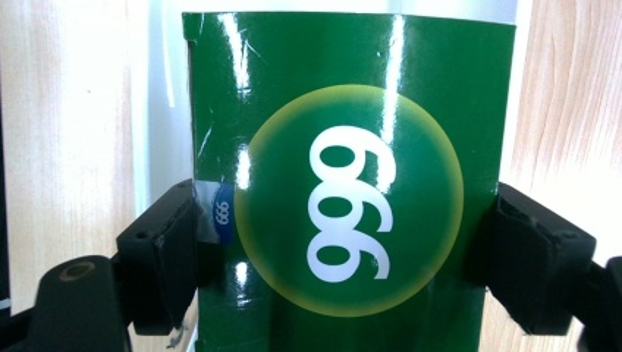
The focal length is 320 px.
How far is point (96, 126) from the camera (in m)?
0.255
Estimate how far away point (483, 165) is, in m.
0.076
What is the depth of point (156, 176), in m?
0.265
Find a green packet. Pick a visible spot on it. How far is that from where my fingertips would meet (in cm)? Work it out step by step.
Where the fingertips would meet: pixel (335, 194), depth ≈ 11.2 cm
Green packet: pixel (348, 101), depth ≈ 7.0 cm
Ahead = object depth - fingertip depth = 7.0 - 11.2 = -4.2 cm
Right of the fingertips ≈ -0.1 cm
Down from the fingertips ≈ -2.3 cm
Straight-line distance = √(ahead² + right² + down²) = √((-4.2)² + (-0.1)² + (-2.3)²) = 4.8 cm
